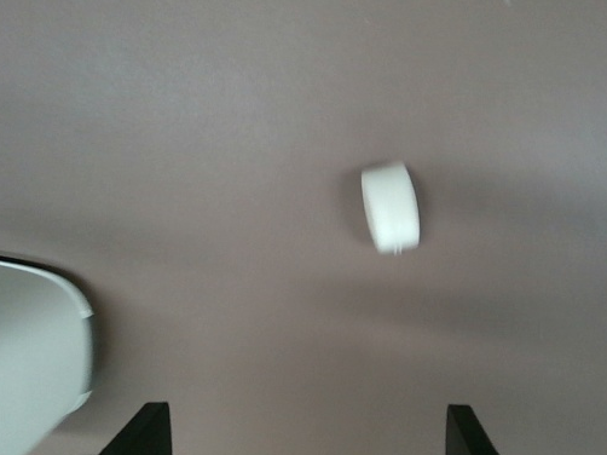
### Is the bun currently positioned left of the claw?
no

### Horizontal direction for moving the toaster to the bun? (left/right)
right

### Say whether the toaster appears up or down from the bun in the image.
down

